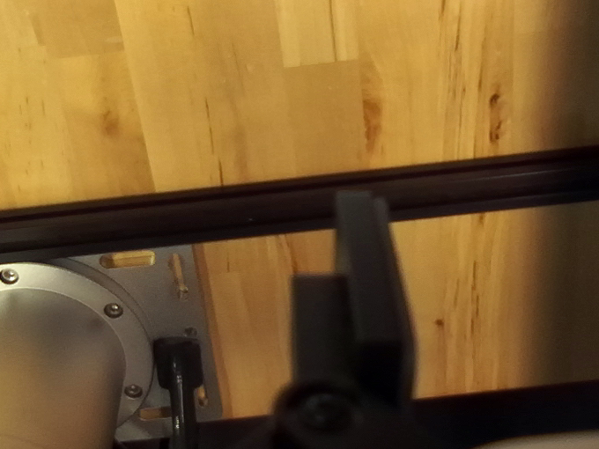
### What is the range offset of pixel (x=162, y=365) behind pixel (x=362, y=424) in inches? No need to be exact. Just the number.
16

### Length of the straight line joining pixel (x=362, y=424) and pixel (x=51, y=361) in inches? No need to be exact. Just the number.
14

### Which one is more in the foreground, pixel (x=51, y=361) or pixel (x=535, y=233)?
pixel (x=51, y=361)

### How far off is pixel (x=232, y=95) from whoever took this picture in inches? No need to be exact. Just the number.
17

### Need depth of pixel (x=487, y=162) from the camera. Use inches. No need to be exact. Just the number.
18

